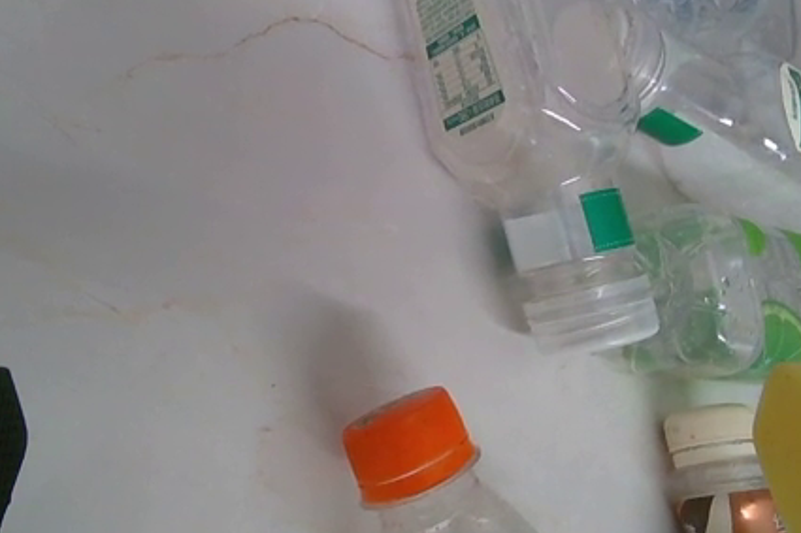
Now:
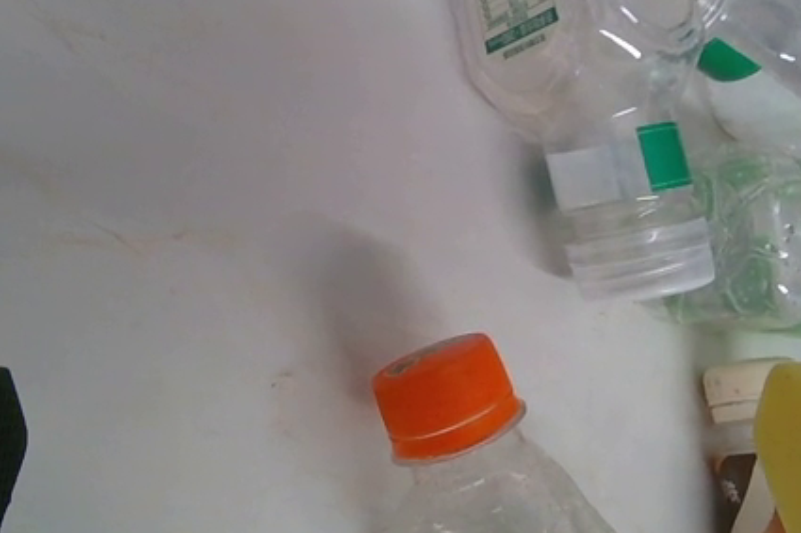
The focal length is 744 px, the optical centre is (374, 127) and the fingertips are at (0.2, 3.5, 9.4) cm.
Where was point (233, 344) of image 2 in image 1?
[217, 403]
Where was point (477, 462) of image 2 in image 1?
[437, 505]
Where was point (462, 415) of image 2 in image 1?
[421, 461]
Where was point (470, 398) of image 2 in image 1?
[428, 445]
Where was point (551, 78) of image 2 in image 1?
[505, 150]
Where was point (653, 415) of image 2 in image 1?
[615, 461]
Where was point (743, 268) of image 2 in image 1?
[685, 320]
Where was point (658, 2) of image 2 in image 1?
[593, 82]
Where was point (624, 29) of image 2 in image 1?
[563, 107]
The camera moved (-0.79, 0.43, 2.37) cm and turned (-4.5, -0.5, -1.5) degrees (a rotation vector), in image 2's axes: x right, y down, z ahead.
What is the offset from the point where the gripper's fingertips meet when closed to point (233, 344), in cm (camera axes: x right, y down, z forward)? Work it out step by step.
Match in image 1: (217, 403)
Lens distortion: small, but the parallax is too slight for a reliable depth
Depth by eye ≈ 17.0 cm
Right of the camera = (x − centre x) × depth / focal length = (233 − 374) × 17.0 / 744 = -3.2 cm
Down from the camera = (y − centre y) × depth / focal length = (344 − 127) × 17.0 / 744 = 5.0 cm
Offset = (right, down, depth) − fingertips = (-3.2, 5.0, 17.0) − (0.2, 3.5, 9.4) = (-3.4, 1.5, 7.6) cm
Would the fingertips close on that exact spot? no
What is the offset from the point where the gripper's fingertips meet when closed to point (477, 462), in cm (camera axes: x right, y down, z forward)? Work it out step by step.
Match in image 1: (437, 505)
Lens distortion: small
With the camera's turn undone = (437, 505) rotated by (4.5, 0.5, 1.5) degrees = (432, 436)
Disparity in x = 432 − 477 = -45 px
Pixels from centre = 432 − 374 = 58 px
Depth = (focal length × move right − pixels from centre × move ahead) / disparity = (744 × (-0.79) − 58 × 2.37) / (-45) = (-587.76 − 137.46) / (-45) = -725.22 / (-45) = 16.1 cm
Right of the camera = (x − centre x) × depth / focal length = (477 − 374) × 16.1 / 744 = 2.2 cm
Down from the camera = (y − centre y) × depth / focal length = (462 − 127) × 16.1 / 744 = 7.2 cm
Offset = (right, down, depth) − fingertips = (2.2, 7.2, 16.1) − (0.2, 3.5, 9.4) = (2.0, 3.7, 6.7) cm
Would the fingertips close on that exact spot? no
